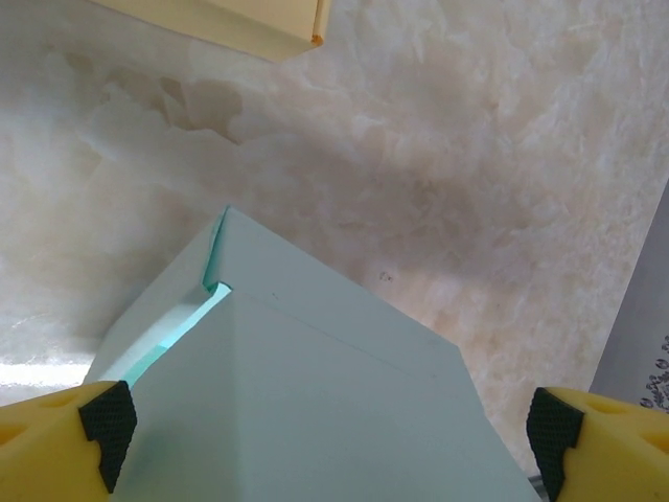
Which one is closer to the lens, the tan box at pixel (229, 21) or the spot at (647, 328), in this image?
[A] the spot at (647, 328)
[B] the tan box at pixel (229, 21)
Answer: B
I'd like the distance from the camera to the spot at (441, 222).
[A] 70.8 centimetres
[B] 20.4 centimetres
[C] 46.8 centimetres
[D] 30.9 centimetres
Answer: D
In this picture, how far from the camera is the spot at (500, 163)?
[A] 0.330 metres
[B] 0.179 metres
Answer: A
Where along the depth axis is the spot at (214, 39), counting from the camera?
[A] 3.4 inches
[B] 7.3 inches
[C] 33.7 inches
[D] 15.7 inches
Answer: B
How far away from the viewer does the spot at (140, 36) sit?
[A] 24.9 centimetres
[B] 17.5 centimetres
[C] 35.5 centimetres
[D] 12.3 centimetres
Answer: B
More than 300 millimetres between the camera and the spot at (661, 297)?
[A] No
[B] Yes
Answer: B
